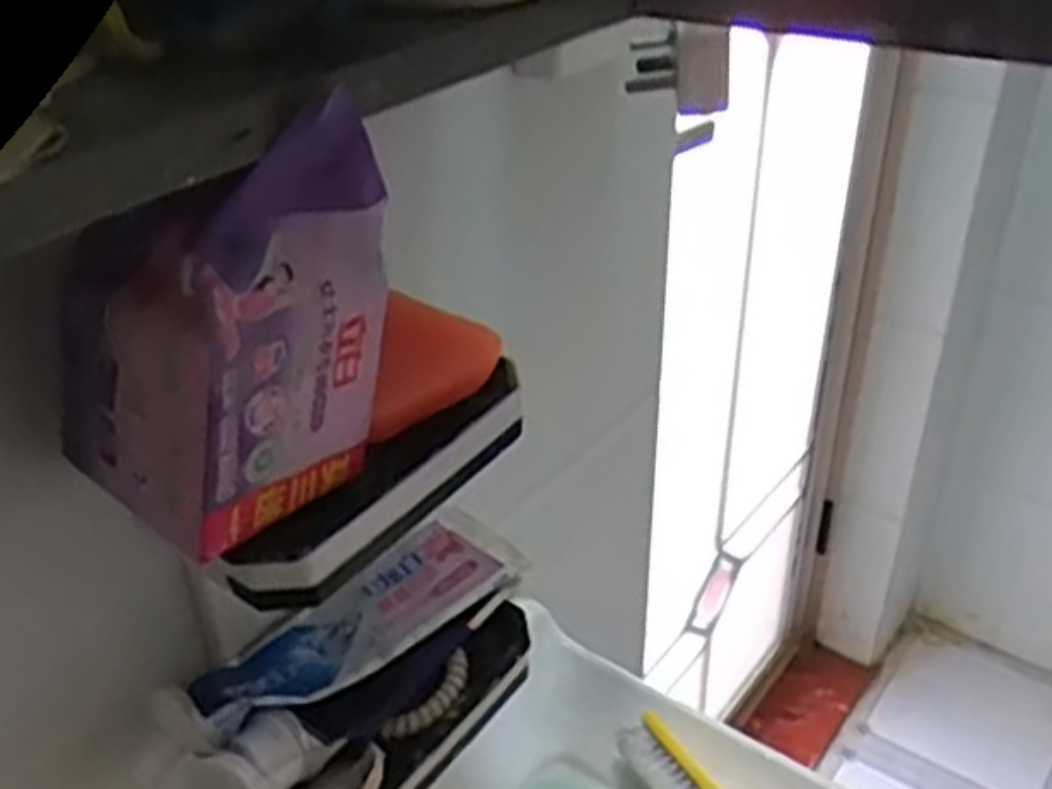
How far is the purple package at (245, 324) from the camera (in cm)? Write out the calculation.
Endpoints: (340, 89), (197, 559)
Real span ≈ 14.0 cm
Apparent span = √((340 − 197)² + (559 − 89)²) = 491 px
Focal length ≈ 1100 px
Distance from the camera = focal length × real span ÷ apparent span = 1100 × 14.0 ÷ 491 = 31.4 cm
